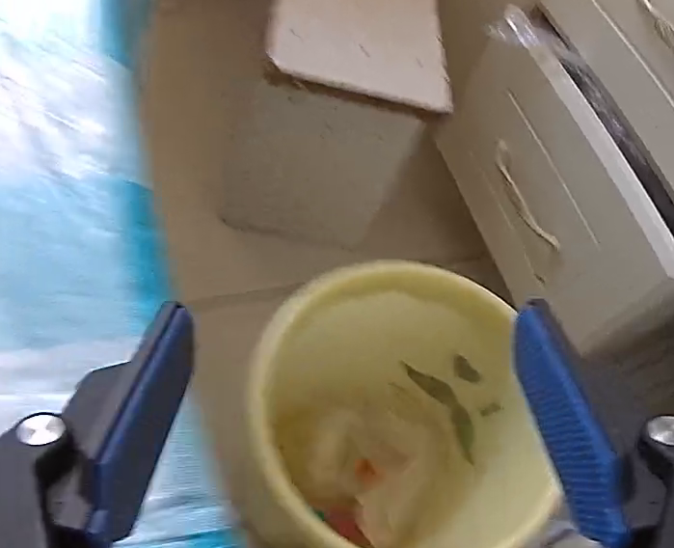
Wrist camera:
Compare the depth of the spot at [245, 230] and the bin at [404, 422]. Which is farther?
the spot at [245, 230]
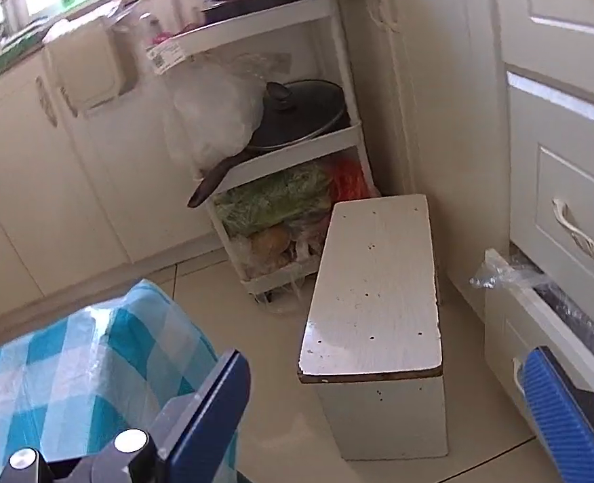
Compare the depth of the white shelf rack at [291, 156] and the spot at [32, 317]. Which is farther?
the spot at [32, 317]
